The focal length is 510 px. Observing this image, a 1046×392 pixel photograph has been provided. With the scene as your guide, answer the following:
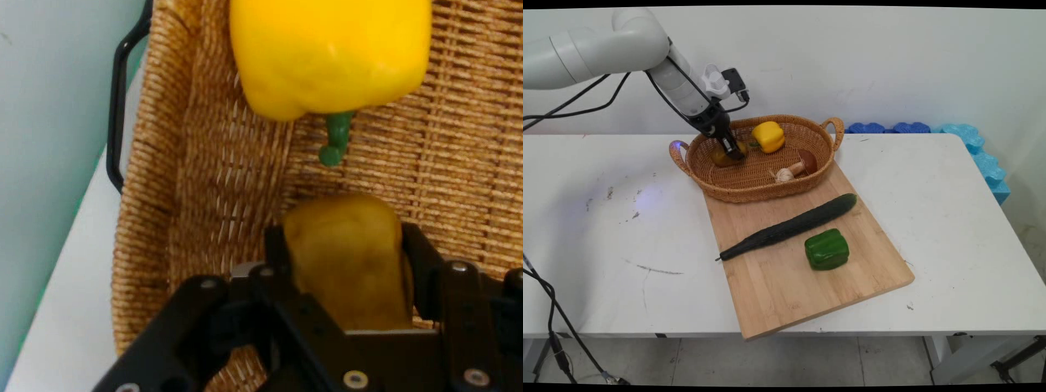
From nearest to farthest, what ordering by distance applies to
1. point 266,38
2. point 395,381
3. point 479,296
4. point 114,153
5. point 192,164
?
point 395,381 < point 479,296 < point 266,38 < point 192,164 < point 114,153

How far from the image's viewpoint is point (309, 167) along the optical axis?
0.225 meters

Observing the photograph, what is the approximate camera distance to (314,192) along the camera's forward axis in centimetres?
22.5

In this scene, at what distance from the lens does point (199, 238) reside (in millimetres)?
220

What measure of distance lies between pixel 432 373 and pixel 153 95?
0.127m

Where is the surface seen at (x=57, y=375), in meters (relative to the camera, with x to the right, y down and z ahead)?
(-0.116, 0.102, 0.292)

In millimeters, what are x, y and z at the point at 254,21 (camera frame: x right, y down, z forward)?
(-2, -56, 163)

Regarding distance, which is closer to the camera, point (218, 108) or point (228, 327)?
point (228, 327)

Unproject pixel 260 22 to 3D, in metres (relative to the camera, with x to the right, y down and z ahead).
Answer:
(0.000, -0.056, 0.163)

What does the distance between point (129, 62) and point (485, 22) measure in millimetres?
182

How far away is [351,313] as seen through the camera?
6.71 inches

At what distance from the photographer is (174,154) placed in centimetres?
20.0

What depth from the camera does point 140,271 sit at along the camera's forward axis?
19.0cm

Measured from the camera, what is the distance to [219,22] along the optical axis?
0.666 ft

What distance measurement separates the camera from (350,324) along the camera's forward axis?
16.9cm

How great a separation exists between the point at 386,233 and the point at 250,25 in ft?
0.279

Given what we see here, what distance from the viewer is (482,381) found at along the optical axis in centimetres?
9.3

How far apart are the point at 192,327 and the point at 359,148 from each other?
127mm

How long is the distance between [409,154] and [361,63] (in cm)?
7.1

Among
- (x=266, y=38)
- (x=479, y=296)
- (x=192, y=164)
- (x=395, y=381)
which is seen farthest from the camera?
(x=192, y=164)

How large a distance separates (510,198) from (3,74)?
0.359 metres

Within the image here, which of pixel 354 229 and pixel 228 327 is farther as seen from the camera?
pixel 354 229

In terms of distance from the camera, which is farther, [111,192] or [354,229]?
[111,192]
